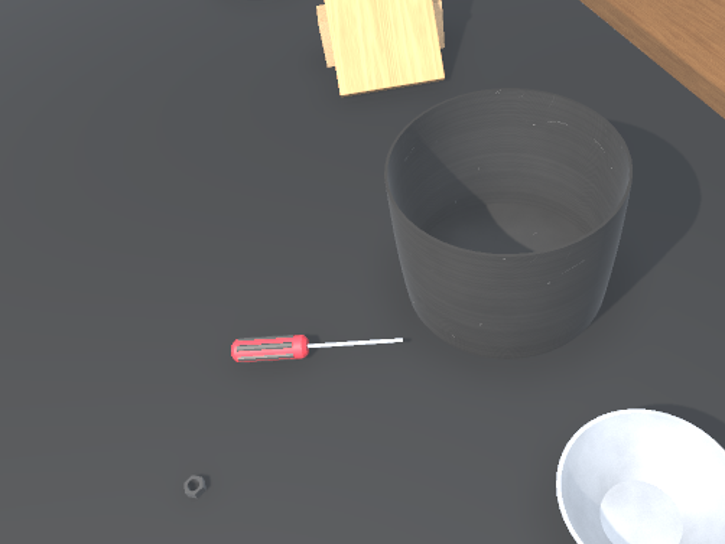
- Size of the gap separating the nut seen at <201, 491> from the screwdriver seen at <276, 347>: 9.1 centimeters
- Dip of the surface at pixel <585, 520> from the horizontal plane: 54°
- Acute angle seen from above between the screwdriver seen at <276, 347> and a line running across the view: 1°
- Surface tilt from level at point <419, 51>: 44°
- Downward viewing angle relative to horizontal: 50°
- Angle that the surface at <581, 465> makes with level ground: 58°
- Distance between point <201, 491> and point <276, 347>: 11.5 centimeters
